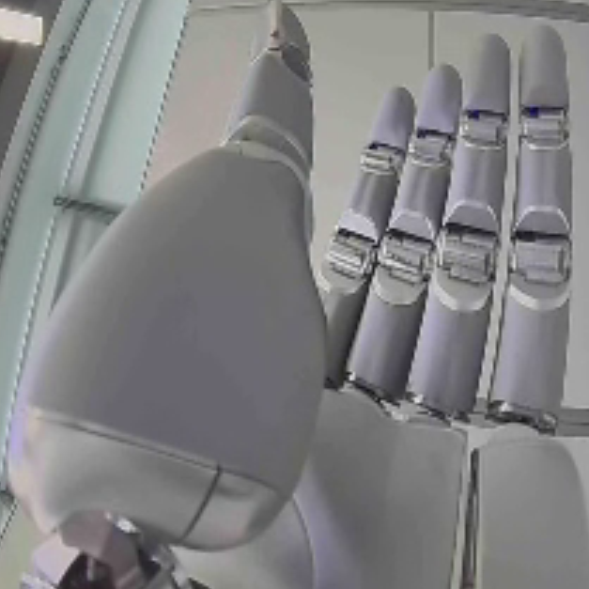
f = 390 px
Prompt: the depth at pixel 215,88, in centimeters?
Response: 111.7

Prompt: Depth comparison between pixel 114,139 and pixel 187,139: which is farther?
Response: pixel 114,139

Prompt: delta depth pixel 142,91 vs pixel 581,269, in centimeters?
Response: 76.5

Prompt: How far from pixel 142,91 is pixel 581,269, in centimeters?
Response: 179.4

Prompt: Between pixel 1,232 and pixel 345,102, what's closest to the camera?
Response: pixel 345,102

Prompt: Based on this photo, what's the distance between pixel 345,102 and pixel 187,139, in centimeters?
Response: 50.8

